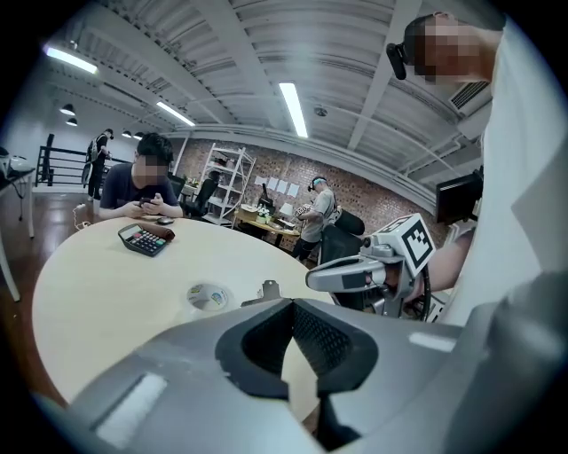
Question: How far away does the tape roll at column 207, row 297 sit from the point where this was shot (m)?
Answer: 0.26 meters

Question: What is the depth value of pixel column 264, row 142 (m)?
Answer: 2.97 meters

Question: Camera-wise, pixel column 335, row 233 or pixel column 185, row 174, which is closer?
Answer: pixel column 335, row 233

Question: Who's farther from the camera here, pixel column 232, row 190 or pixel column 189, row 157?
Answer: pixel column 189, row 157

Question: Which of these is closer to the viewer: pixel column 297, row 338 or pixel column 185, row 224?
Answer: pixel column 297, row 338

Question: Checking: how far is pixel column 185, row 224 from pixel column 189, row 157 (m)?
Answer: 4.52 meters

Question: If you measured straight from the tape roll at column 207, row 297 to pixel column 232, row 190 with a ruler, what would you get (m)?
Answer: 3.05 meters

